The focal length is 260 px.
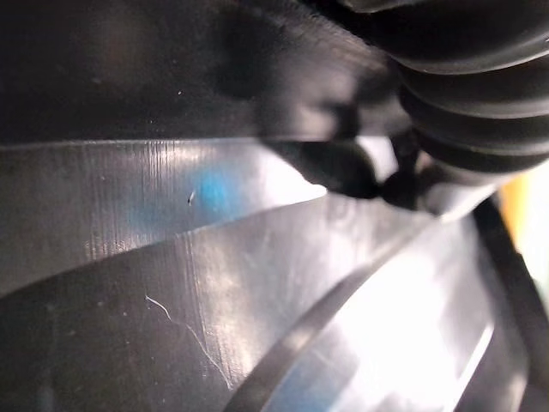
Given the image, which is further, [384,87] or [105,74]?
[384,87]

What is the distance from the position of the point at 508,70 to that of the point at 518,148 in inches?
0.81

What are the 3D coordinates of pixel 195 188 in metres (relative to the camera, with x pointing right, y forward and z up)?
(-0.033, 0.099, 0.010)

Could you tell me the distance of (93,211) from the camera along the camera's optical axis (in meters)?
0.084

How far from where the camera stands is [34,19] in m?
0.046

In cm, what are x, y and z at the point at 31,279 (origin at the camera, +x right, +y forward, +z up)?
(-7.1, 7.4, -1.9)

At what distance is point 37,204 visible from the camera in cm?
7.7

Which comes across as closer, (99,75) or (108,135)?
(99,75)

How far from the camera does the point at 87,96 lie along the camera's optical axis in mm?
70

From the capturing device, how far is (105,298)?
0.270 ft

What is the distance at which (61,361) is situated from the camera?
0.074 metres

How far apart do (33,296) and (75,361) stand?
0.073ft

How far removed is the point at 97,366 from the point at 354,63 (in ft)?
0.393

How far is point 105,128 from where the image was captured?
3.33 inches

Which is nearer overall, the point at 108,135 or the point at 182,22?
the point at 182,22

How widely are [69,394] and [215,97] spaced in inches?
3.82

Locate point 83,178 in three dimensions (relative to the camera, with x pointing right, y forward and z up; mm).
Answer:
(-64, 84, 11)

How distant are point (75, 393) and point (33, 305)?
0.028 m

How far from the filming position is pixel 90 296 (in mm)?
81

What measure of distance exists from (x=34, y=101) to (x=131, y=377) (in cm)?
8.2

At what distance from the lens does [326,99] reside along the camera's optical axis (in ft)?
0.330
